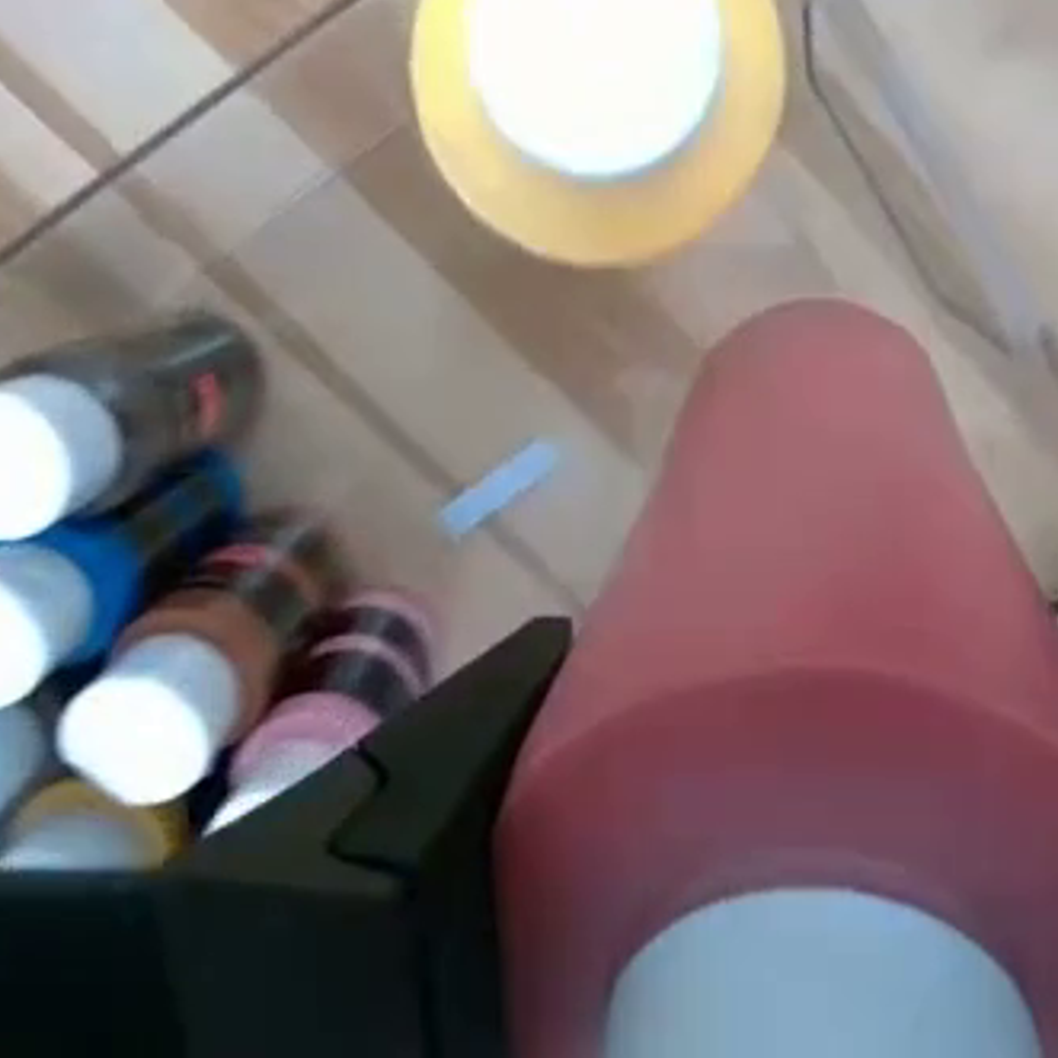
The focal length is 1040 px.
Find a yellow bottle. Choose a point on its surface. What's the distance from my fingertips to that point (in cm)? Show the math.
Where the fingertips would meet: at (775, 664), depth ~ 10.9 cm
Yellow bottle: at (599, 71), depth ~ 12.4 cm
Forward = object depth - fingertip depth = 12.4 - 10.9 = 1.5 cm
Right of the fingertips ~ -2.0 cm
Down from the fingertips ~ -6.8 cm
Straight-line distance = sqrt(forward**2 + right**2 + down**2) = sqrt(1.5**2 + (-2.0)**2 + (-6.8)**2) = 7.2 cm
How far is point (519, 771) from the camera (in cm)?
7.2
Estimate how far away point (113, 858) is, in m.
0.199
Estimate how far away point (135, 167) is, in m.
0.264
